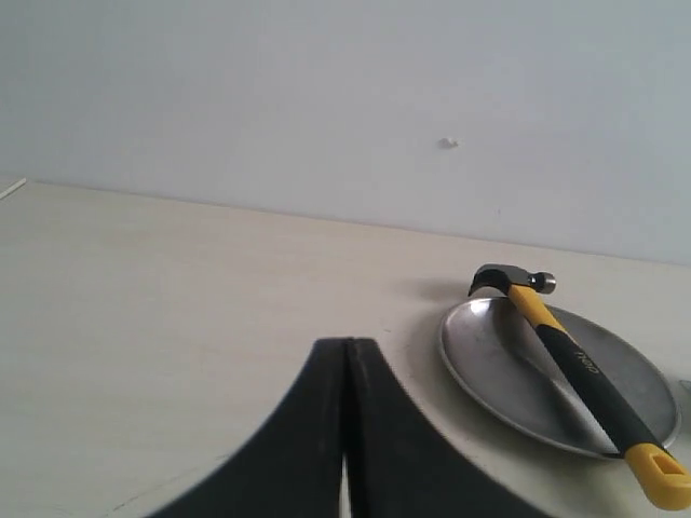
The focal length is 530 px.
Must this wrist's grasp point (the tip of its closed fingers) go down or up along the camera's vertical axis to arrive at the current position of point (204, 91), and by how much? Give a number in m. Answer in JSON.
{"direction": "up", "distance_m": 0.196}

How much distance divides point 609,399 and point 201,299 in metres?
0.34

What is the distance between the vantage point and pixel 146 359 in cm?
40.9

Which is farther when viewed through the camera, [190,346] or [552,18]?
[552,18]

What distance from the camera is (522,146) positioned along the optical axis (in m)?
0.65

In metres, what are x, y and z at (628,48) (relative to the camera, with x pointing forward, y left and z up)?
(0.595, -0.316, 0.208)

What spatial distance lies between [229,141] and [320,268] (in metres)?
0.20

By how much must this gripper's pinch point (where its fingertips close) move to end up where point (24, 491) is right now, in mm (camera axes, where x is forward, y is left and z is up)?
(182, 181, -112)

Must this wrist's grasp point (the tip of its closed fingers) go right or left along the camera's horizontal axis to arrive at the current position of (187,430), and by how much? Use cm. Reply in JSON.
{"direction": "left", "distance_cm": 10.6}

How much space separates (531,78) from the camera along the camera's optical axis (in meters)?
0.61

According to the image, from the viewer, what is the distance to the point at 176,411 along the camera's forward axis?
0.37m

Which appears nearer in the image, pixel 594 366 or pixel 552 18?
pixel 594 366

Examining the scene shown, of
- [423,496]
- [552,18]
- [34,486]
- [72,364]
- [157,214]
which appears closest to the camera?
[423,496]

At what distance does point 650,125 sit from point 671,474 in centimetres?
47.0

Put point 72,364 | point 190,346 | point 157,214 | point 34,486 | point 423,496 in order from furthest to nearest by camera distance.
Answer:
point 157,214, point 190,346, point 72,364, point 34,486, point 423,496

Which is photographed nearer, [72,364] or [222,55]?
[72,364]

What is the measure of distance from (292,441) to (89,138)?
0.65 meters

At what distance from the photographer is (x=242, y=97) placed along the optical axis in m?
0.61

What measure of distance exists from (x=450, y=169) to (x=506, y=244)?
135 millimetres

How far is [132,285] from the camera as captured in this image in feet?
1.62

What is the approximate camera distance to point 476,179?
0.67 metres

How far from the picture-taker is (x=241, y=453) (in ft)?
0.24

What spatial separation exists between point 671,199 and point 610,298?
178 millimetres

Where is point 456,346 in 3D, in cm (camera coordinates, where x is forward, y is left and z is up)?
(46.8, -9.9, -9.8)

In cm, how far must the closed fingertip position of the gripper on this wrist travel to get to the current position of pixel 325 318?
37.7

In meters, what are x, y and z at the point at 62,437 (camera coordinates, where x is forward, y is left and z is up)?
(0.337, 0.177, -0.127)

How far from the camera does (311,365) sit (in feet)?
0.33
